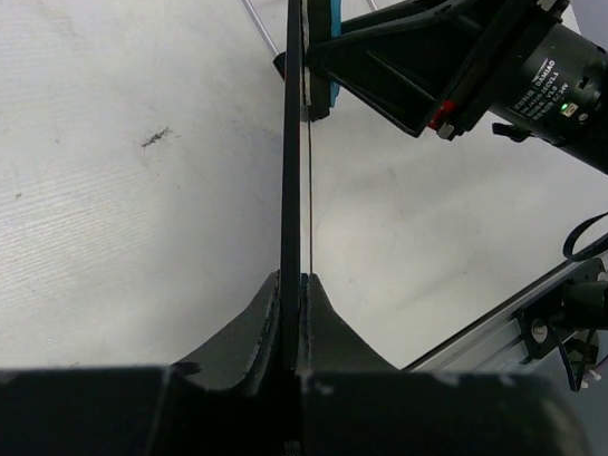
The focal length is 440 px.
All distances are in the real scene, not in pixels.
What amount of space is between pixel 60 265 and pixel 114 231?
4.5 cm

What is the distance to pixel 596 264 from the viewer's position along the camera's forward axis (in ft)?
2.019

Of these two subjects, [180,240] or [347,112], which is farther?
[347,112]

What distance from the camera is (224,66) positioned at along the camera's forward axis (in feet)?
1.327

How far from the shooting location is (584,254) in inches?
23.18

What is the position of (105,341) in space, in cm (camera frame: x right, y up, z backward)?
(-14.9, -8.6, -33.0)

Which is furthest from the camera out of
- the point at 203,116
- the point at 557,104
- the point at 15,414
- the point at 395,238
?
the point at 395,238

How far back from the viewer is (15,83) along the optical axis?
1.071 feet

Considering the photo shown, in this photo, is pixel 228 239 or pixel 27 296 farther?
pixel 228 239

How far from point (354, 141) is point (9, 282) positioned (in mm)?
327

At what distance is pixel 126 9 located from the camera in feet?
1.216

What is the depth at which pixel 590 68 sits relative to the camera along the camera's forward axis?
0.228 meters

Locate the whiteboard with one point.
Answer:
(291, 127)

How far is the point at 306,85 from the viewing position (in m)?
0.272

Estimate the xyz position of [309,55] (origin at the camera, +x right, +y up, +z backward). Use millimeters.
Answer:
(3, 100, -255)

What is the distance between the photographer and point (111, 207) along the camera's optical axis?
34.5cm

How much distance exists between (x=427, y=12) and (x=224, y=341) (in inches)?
8.26

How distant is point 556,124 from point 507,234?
1.102 ft
